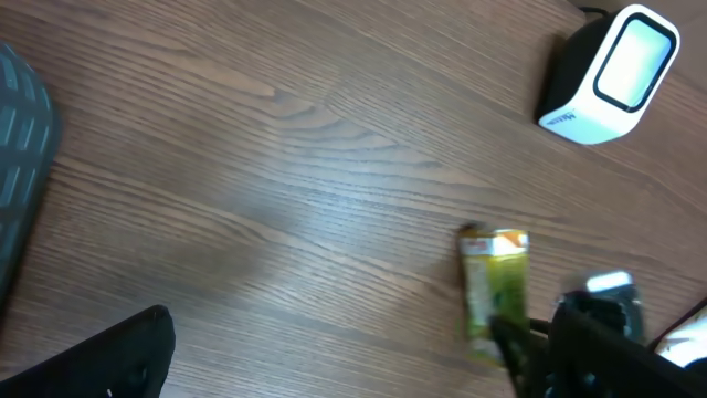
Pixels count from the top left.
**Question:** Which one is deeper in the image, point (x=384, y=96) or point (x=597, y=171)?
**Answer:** point (x=597, y=171)

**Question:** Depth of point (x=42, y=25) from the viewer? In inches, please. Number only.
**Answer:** 11.2

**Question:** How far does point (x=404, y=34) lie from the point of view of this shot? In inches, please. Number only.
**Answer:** 14.9

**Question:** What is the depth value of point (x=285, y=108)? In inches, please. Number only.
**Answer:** 13.4

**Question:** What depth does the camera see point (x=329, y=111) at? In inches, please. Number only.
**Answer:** 13.9

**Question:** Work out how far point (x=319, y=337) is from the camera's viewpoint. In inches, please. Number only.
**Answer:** 13.6

